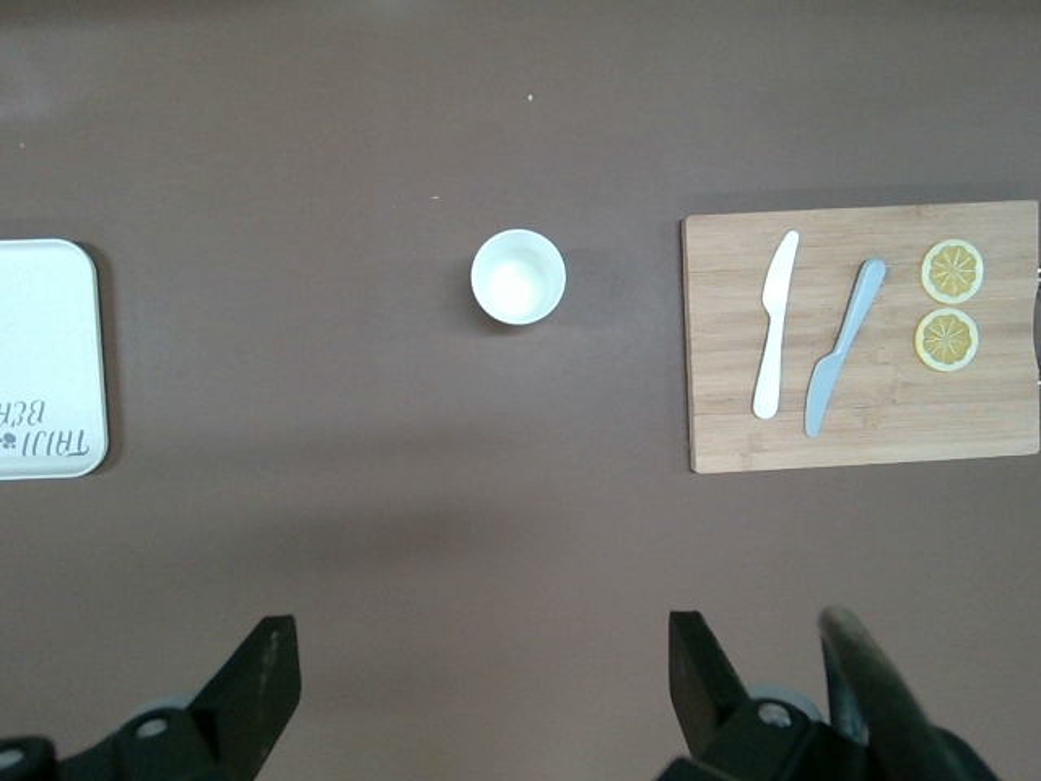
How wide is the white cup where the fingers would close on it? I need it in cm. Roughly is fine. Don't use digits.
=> Eight centimetres
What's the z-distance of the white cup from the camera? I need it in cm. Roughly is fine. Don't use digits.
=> Fifty-seven centimetres
